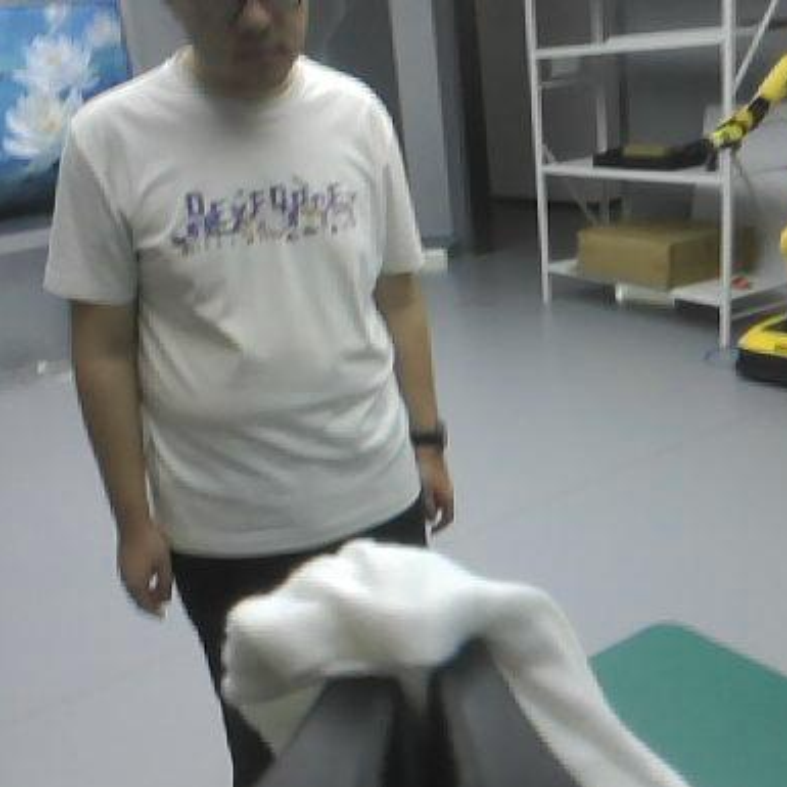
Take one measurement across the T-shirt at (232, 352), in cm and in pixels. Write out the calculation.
True size ≈ 55.1 cm
Opposite edges: (229, 555), (236, 101)
Apparent size = √((236 − 229)² + (555 − 101)²) = 454 px
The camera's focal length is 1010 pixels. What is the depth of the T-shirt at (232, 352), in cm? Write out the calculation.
Depth = focal length × true size / apparent size = 1010 × 55.1 / 454 = 122.6 cm
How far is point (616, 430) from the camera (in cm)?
380.3
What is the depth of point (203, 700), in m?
2.496
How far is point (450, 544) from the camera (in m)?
3.076
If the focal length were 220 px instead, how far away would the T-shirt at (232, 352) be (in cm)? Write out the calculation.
Depth = focal length × true size / apparent size = 220 × 55.1 / 454 = 26.7 cm
